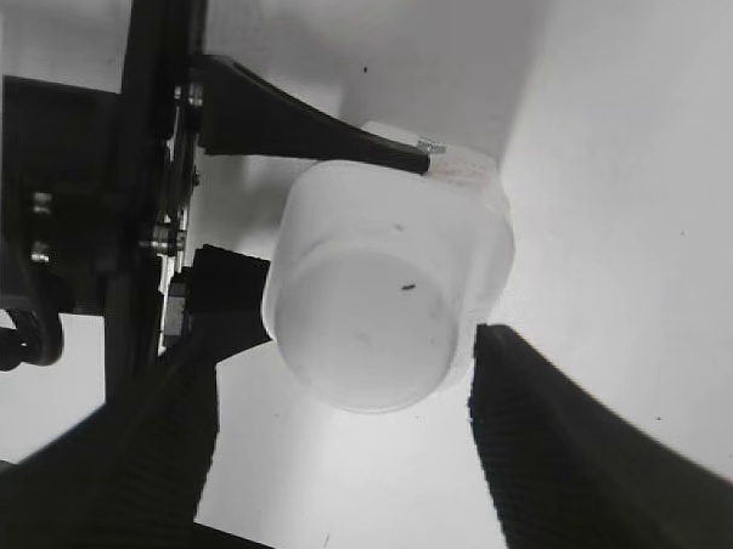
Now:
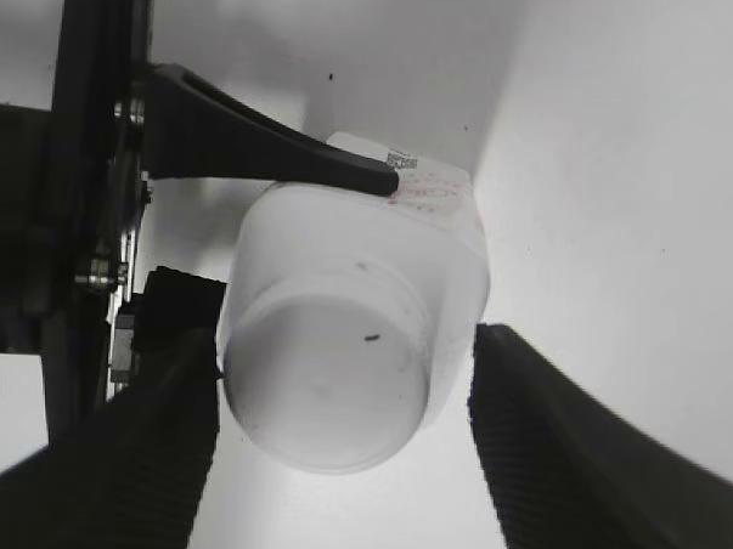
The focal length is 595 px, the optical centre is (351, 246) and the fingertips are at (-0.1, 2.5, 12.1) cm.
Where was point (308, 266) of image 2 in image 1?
[350, 227]
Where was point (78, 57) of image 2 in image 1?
[146, 45]
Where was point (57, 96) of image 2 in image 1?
[125, 81]
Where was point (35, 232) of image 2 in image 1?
[107, 198]
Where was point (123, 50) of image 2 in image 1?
[182, 42]
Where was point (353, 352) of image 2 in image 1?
[390, 301]
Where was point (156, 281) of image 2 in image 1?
[203, 257]
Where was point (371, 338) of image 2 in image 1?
[407, 287]
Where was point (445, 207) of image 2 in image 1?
[474, 183]
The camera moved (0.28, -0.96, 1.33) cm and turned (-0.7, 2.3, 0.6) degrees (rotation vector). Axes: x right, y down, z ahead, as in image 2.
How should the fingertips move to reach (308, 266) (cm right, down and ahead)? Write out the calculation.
Match in image 1: (350, 227)
Lens distortion: small
Corrected for the turn = (350, 227) rotated by (0.7, -2.3, -0.6) degrees = (326, 220)
Parallax in y = 220 − 266 = -46 px
Pixels from centre = 220 − 246 = -26 px
Depth = (focal length × move down − pixels from centre × move ahead) / parallax = (595 × (-0.96) − (-26) × 1.33) / (-46) = (-571.2 − (-34.58)) / (-46) = -536.62 / (-46) = 11.7 cm
Right of the camera = (x − centre x) × depth / focal length = (308 − 351) × 11.7 / 595 = -0.8 cm
Down from the camera = (y − centre y) × depth / focal length = (266 − 246) × 11.7 / 595 = 0.4 cm
From the fingertips = (right, down, depth) − fingertips = (-0.8, 0.4, 11.7) − (-0.1, 2.5, 12.1) = (-0.7, -2.1, -0.4) cm
Would the fingertips close on that exact spot? no
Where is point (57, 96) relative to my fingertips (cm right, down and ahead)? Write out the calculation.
Match in image 1: (125, 81)
Lens distortion: small
Corrected for the turn = (125, 81) rotated by (0.7, -2.3, -0.6) degrees = (95, 73)
Parallax in x = 95 − 57 = 38 px
Pixels from centre = 95 − 351 = -256 px
Depth = (focal length × move right − pixels from centre × move ahead) / parallax = (595 × 0.28 − (-256) × 1.33) / 38 = (166.6 − (-340.48)) / 38 = 507.08 / 38 = 13.3 cm
Right of the camera = (x − centre x) × depth / focal length = (57 − 351) × 13.3 / 595 = -6.6 cm
Down from the camera = (y − centre y) × depth / focal length = (96 − 246) × 13.3 / 595 = -3.4 cm
From the fingertips = (right, down, depth) − fingertips = (-6.6, -3.4, 13.3) − (-0.1, 2.5, 12.1) = (-6.5, -5.9, 1.2) cm
Would the fingertips close on that exact spot? no
